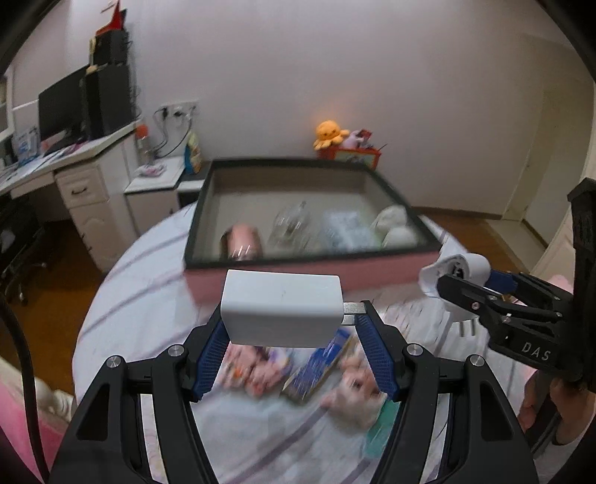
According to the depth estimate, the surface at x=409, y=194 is 164.8 cm from the camera.
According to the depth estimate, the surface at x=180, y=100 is 95.5 cm from the camera.
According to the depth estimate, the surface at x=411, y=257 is 22.2 cm from the camera.
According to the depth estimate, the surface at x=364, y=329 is 9.7 cm from the camera.
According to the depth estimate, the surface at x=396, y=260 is 21.9 cm from the camera.
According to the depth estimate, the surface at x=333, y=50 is 90.5 cm from the camera.
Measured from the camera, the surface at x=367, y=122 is 122.7 cm away.
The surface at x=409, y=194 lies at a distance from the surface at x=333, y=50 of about 122.4 cm.
